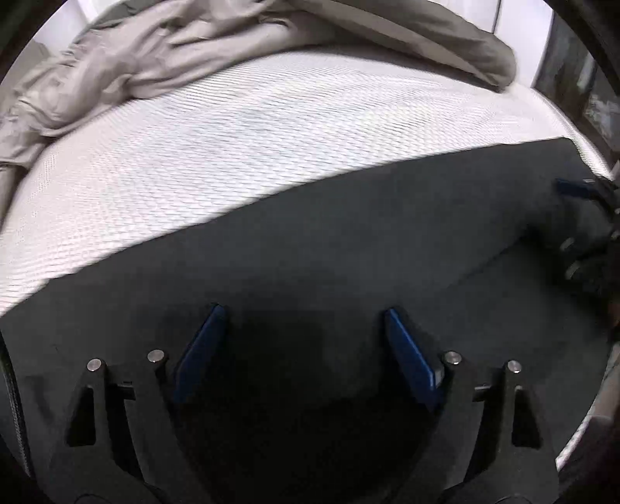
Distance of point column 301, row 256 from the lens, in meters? 0.13m.
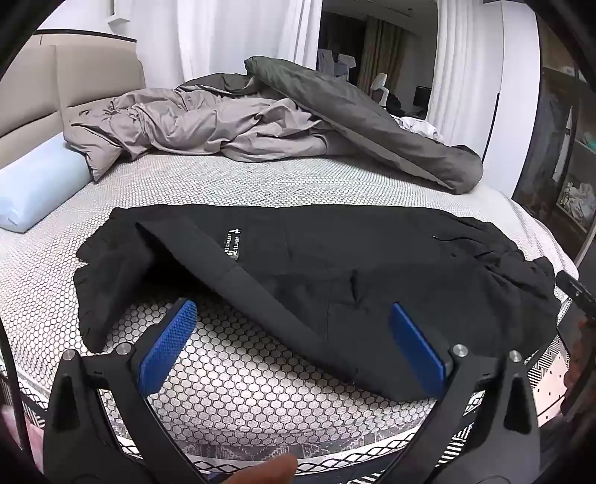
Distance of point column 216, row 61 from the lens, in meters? 1.40m.
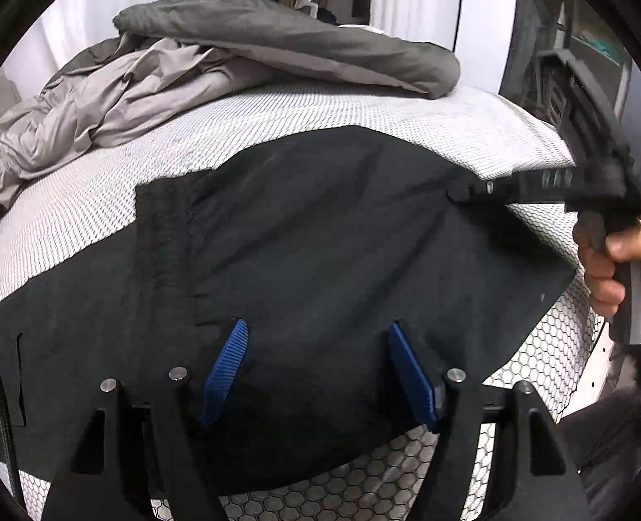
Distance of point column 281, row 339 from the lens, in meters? 0.13m.
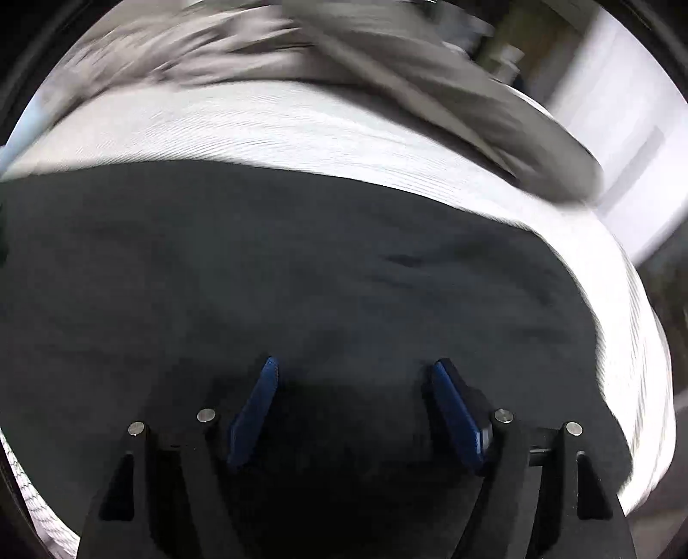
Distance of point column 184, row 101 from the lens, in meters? 0.29m.
